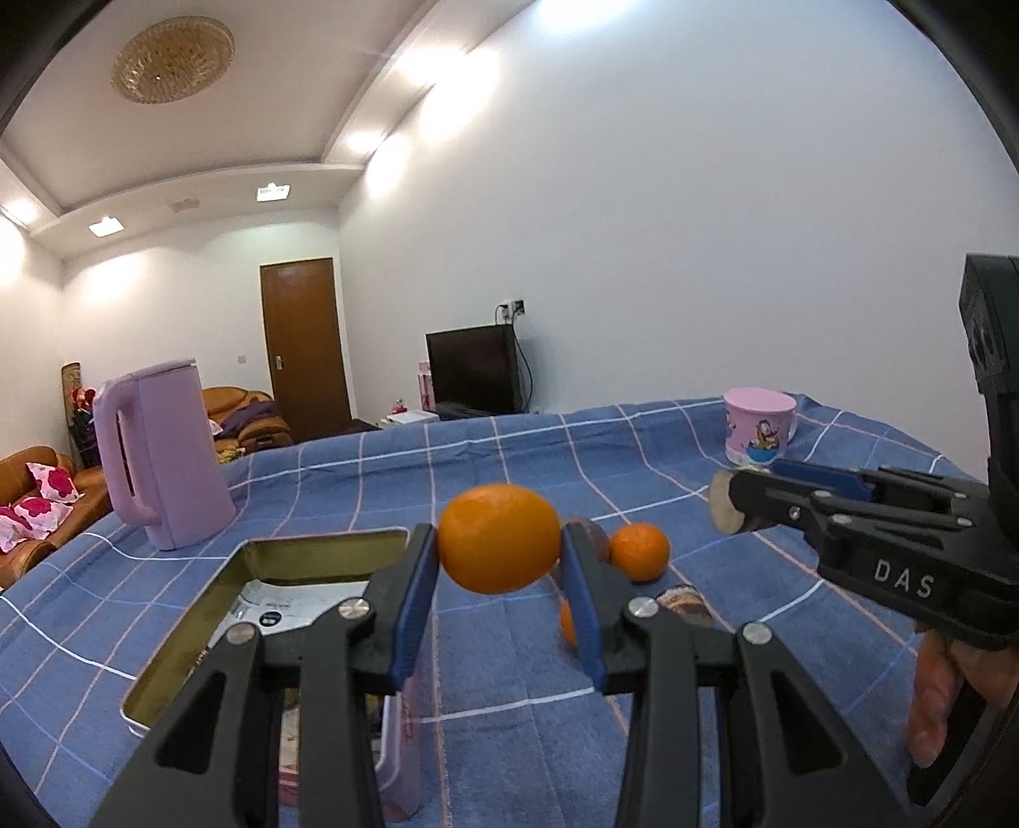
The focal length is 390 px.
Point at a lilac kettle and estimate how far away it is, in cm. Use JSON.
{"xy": [182, 501], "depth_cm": 33.7}
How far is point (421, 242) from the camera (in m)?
2.381
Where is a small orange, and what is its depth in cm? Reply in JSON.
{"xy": [500, 530], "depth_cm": 10.7}
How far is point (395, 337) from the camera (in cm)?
305.2
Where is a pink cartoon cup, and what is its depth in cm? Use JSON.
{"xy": [758, 415], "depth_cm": 38.5}
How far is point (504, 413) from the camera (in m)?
1.841
